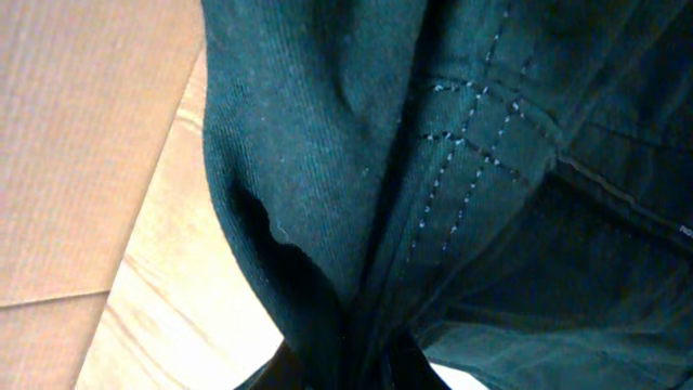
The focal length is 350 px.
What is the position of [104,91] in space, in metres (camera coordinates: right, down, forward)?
(-0.253, -0.108, 0.361)

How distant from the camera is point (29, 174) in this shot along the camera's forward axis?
0.337 metres

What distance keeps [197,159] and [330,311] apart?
0.371 m

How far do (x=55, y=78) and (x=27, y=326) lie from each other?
281 mm

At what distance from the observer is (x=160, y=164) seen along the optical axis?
0.430 metres

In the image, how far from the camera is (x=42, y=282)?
38.7 cm

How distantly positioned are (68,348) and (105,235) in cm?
15.9

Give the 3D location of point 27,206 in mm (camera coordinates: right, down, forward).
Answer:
(-320, 10, 347)

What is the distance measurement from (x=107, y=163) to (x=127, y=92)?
0.082 m

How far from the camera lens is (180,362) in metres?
0.378

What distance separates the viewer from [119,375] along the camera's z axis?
42.3 cm

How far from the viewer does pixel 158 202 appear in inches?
16.68

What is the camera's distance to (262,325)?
13.05 inches

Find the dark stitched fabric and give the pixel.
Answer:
(357, 163)

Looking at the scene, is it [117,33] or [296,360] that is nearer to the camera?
[296,360]

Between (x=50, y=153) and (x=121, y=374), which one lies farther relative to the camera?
(x=121, y=374)

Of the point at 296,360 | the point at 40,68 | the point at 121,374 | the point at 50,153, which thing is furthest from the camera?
the point at 121,374

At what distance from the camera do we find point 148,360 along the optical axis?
1.315 feet
